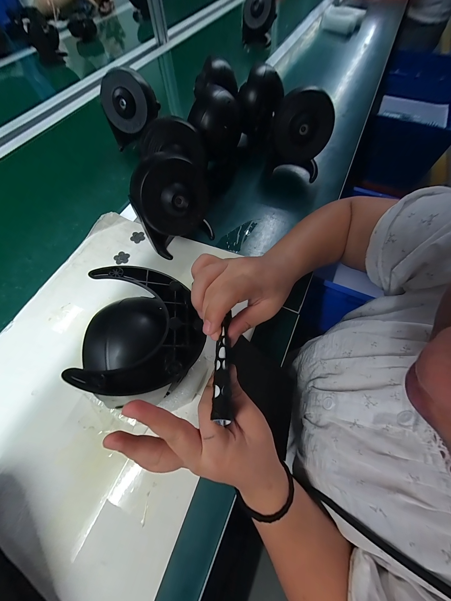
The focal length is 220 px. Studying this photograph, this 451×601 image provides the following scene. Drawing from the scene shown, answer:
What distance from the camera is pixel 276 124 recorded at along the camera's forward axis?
1.342 ft

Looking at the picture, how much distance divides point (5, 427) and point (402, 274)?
485 mm

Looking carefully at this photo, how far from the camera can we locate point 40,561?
0.211m

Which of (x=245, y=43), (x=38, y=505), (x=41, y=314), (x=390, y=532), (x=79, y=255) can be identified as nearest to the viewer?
(x=390, y=532)

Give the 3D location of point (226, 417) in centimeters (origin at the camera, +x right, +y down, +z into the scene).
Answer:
(0.1, 8.4, 15.4)

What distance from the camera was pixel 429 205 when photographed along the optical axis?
0.222 meters

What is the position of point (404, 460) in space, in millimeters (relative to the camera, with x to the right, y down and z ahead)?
(140, 125, 168)

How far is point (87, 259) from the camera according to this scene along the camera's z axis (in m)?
0.379

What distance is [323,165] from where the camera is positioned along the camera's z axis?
48.9 cm

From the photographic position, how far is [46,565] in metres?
0.209

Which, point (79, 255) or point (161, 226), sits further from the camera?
point (79, 255)

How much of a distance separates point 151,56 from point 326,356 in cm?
133.6

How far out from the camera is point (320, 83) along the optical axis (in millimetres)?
911

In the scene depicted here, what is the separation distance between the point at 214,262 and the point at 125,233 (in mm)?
287

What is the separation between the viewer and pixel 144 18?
1003 millimetres

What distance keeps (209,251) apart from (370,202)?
251 millimetres

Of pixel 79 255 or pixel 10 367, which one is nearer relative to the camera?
pixel 10 367

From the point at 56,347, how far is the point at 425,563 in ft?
1.397

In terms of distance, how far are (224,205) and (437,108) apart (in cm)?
144.6

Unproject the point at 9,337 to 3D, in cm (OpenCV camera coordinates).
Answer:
(-31.6, 5.4, 31.4)

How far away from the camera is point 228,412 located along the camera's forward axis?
15.7cm

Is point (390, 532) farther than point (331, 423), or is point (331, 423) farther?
point (331, 423)

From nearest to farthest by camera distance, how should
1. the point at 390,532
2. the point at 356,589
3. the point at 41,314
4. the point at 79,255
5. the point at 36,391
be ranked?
the point at 390,532 < the point at 356,589 < the point at 36,391 < the point at 41,314 < the point at 79,255
